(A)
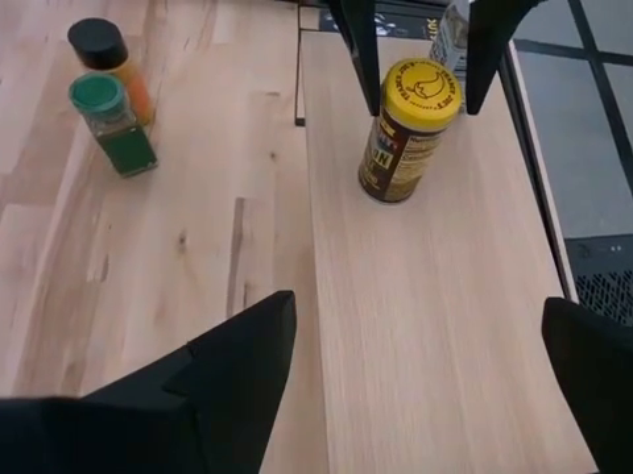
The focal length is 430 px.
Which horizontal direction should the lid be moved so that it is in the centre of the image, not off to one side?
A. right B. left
B

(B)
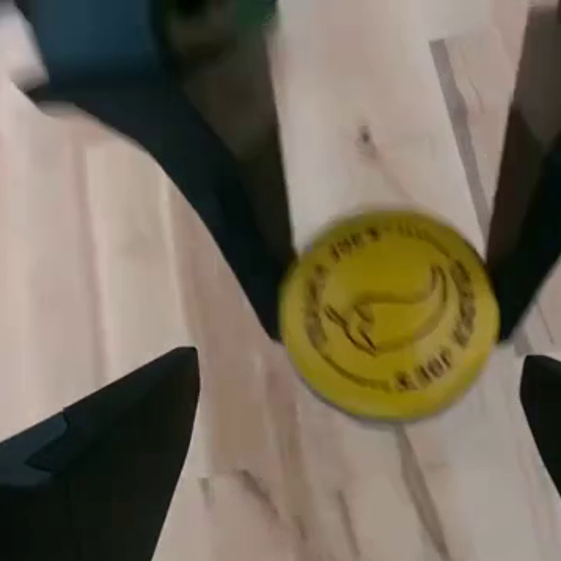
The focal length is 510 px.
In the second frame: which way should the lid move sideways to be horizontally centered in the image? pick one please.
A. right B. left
B

